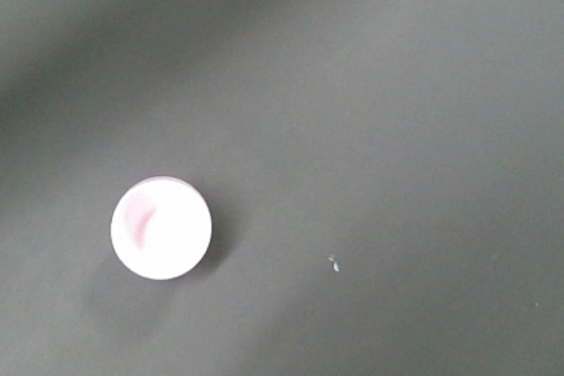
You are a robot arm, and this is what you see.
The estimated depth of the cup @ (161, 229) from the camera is 18.5 inches.
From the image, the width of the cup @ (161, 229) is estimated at 3.1 inches.
